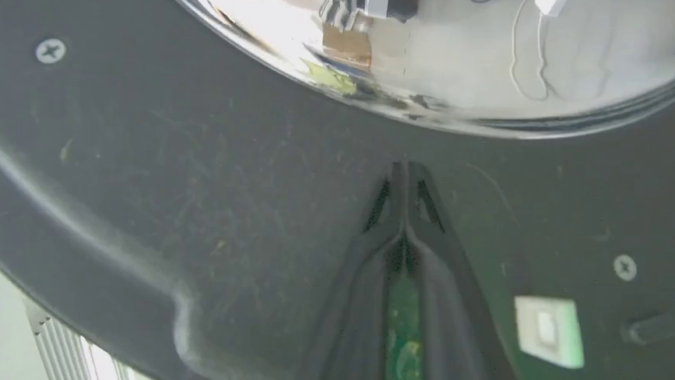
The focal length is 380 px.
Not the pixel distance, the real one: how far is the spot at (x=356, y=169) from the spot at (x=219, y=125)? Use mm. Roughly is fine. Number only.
44
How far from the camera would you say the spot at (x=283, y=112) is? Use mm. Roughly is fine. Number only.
123
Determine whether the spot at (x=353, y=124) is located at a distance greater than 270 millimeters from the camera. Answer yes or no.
No.
